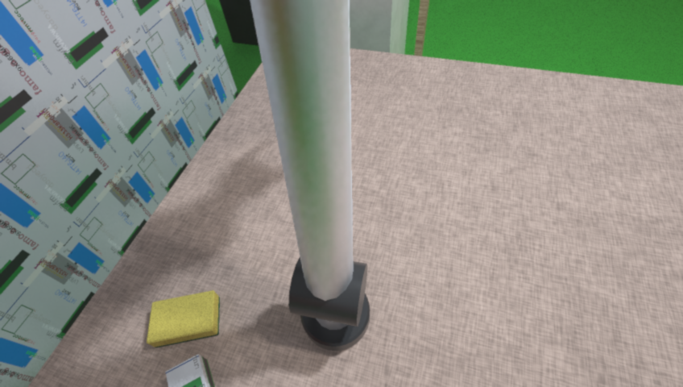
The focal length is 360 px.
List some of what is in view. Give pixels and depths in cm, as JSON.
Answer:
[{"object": "sponge", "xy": [184, 319], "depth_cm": 61.5}]

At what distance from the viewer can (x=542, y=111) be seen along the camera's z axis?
912 mm

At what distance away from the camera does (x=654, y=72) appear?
199.2cm

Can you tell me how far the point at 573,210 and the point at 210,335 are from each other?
0.743 metres

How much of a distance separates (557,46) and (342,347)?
2380 mm

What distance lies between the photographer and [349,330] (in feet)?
1.919

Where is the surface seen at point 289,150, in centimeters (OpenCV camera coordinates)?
(-4.6, -3.8, 31.4)

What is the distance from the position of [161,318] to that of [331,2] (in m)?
0.598

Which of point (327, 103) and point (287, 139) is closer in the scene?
point (327, 103)

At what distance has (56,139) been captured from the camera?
80.2 centimetres

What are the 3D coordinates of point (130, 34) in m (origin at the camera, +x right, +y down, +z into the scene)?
(-0.548, -0.413, 0.928)

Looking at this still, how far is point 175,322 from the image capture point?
61.3 centimetres

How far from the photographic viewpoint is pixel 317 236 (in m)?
0.391

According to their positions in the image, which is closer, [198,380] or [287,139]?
[287,139]

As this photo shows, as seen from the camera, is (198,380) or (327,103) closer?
(327,103)

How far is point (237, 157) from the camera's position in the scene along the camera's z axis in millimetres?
882

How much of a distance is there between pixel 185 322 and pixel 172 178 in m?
0.705

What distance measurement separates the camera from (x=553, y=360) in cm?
57.1
